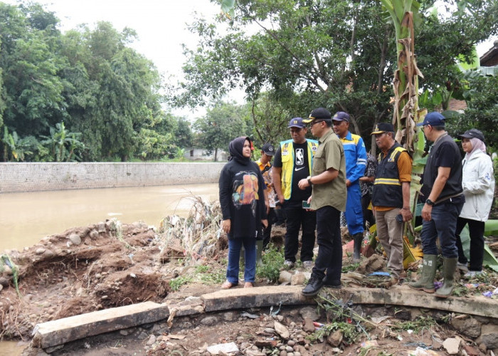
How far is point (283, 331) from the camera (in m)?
3.205
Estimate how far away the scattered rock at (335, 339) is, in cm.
313.9
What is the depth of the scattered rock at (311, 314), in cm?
344.5
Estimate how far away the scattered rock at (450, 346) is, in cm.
305.9
